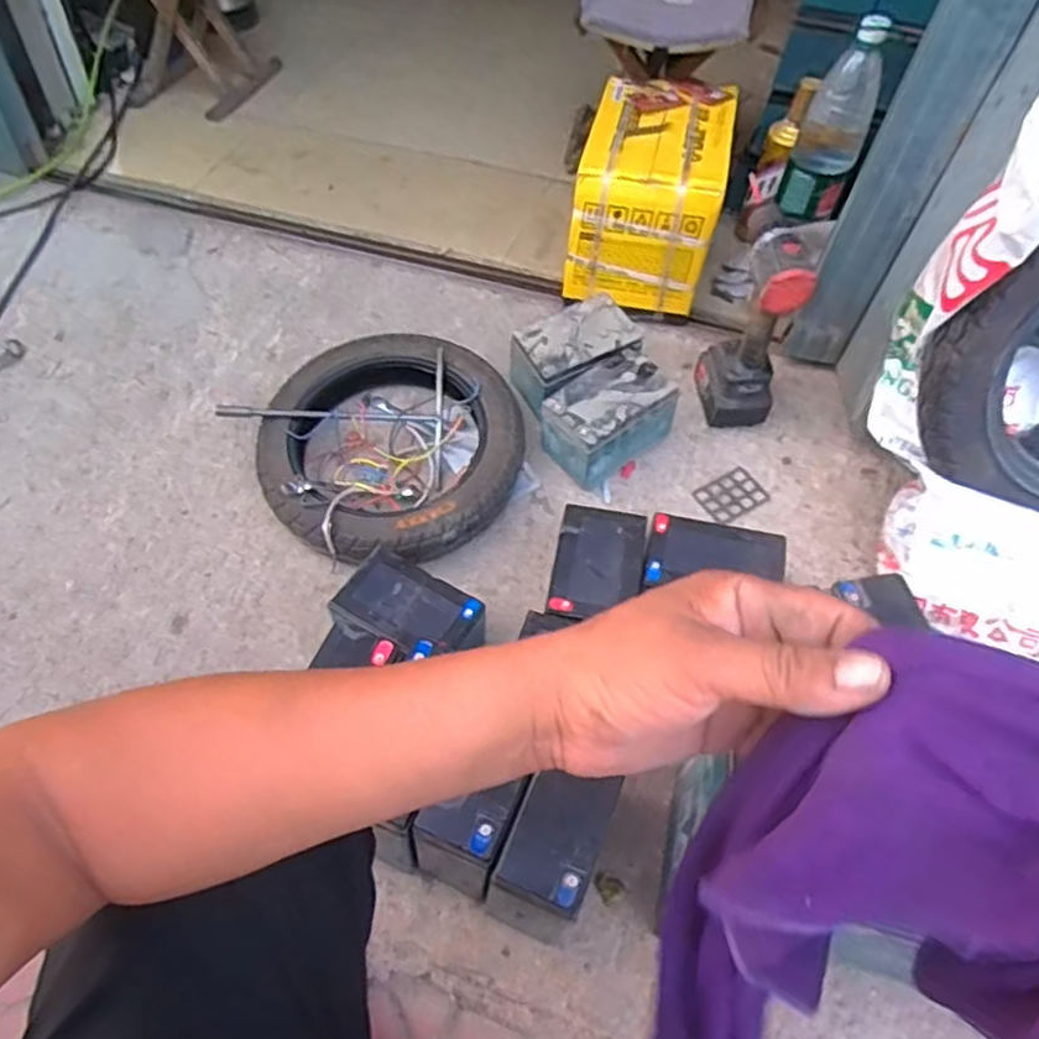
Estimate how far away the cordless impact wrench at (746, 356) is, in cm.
93.8
